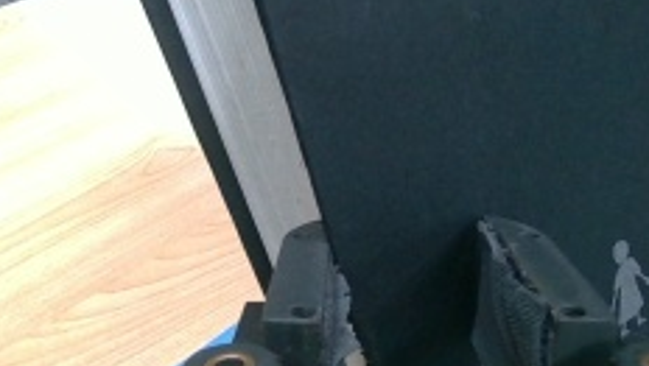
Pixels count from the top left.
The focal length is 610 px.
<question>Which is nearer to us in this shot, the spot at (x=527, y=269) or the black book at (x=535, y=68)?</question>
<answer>the spot at (x=527, y=269)</answer>
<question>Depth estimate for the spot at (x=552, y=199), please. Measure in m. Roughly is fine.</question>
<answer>approx. 0.11 m</answer>
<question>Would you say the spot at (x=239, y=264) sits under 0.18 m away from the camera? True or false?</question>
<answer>false</answer>
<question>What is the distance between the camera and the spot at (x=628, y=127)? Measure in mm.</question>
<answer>approx. 117 mm</answer>
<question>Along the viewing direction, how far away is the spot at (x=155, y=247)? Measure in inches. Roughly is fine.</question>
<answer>approx. 12 in</answer>
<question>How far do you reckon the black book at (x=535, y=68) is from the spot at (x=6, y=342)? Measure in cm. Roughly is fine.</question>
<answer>approx. 26 cm</answer>
